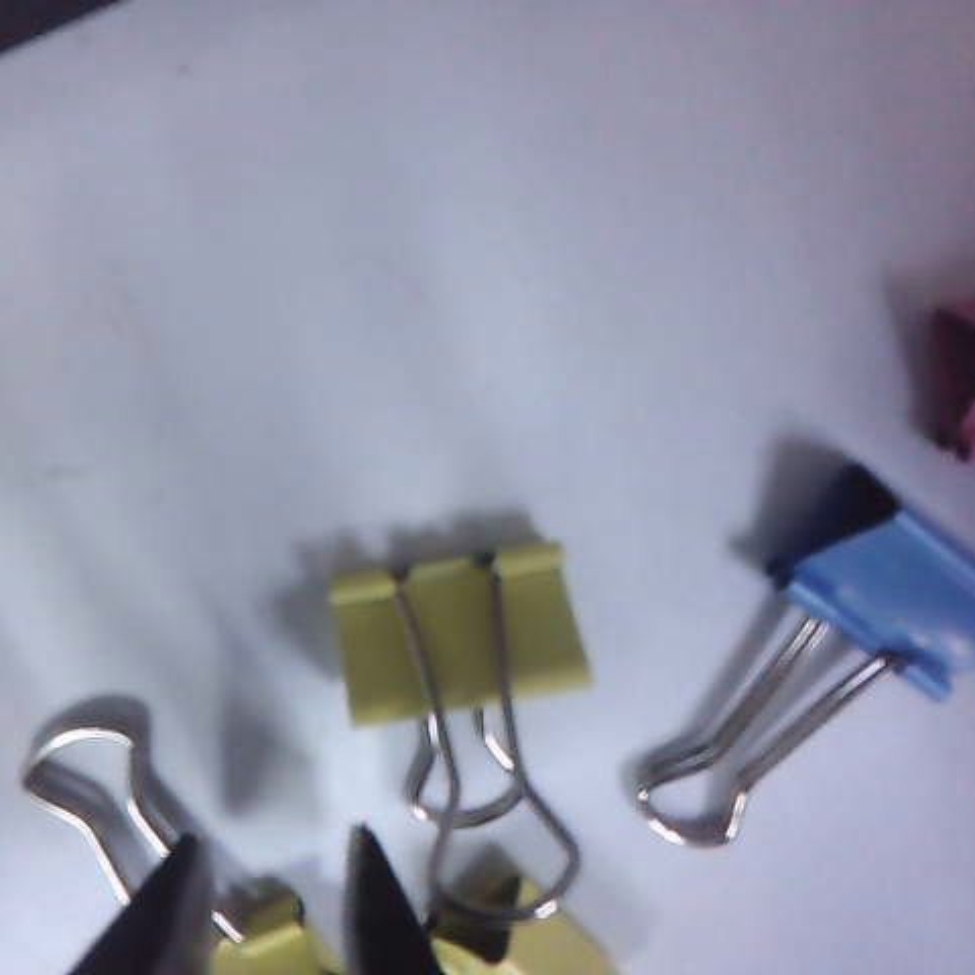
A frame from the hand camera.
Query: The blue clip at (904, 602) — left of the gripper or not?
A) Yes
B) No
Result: B
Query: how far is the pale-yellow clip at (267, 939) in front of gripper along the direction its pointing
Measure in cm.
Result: 0.6 cm
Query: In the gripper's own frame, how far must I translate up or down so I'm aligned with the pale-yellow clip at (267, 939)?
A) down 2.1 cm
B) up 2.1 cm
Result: A
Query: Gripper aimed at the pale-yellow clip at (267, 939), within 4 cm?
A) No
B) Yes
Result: B
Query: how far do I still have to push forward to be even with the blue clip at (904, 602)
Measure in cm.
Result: 1.5 cm
